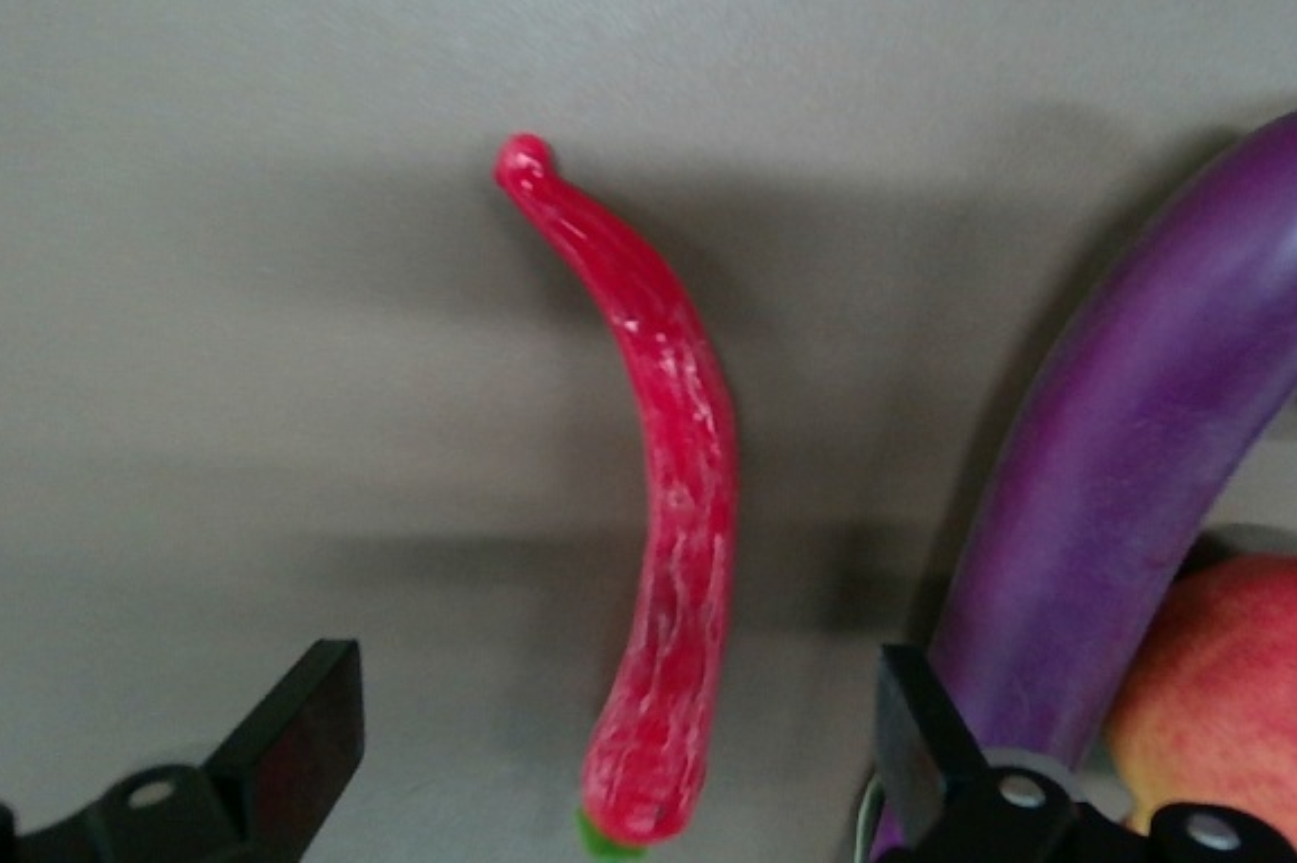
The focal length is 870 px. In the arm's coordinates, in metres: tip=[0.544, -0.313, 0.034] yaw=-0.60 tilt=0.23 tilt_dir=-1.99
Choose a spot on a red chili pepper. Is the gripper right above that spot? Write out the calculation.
Red chili pepper: pixel (664, 502)
Where the gripper would land: (624, 540)
Gap right in the image ≈ 0.009 m
Gap up in the image ≈ 0.017 m
Image right, in the arm's axes = (cos(yaw), sin(yaw)) = (cos(-0.60), sin(-0.60)) = (0.825, -0.565)
Image up, in the arm's axes = (-sin(yaw), cos(yaw)) = (0.565, 0.825)
Move = gap right · image right + gap up · image up = 0.009 · (0.825, -0.565) + 0.017 · (0.565, 0.825) = (0.017, 0.009) m
Target = tip + move = (0.544, -0.313) + (0.017, 0.009) = (0.561, -0.304) m
Length of the move = √(0.017² + 0.009²) = 0.019 m
Lined up (within 0.02 m)? 0.019 < 0.02, so yes
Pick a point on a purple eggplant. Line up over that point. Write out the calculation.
Purple eggplant: pixel (1140, 479)
Where the gripper would land: (624, 540)
Gap right in the image ≈ 0.101 m
Gap up in the image ≈ 0.029 m
Image right, in the arm's axes = (cos(yaw), sin(yaw)) = (cos(-0.60), sin(-0.60)) = (0.825, -0.565)
Image up, in the arm's axes = (-sin(yaw), cos(yaw)) = (0.565, 0.825)
Move = gap right · image right + gap up · image up = 0.101 · (0.825, -0.565) + 0.029 · (0.565, 0.825) = (0.100, -0.033) m
Target = tip + move = (0.544, -0.313) + (0.100, -0.033) = (0.644, -0.346) m
Length of the move = √(0.100² + (-0.033)²) = 0.105 m
Lined up already (within 0.02 m)? 0.105 ≥ 0.02, so no
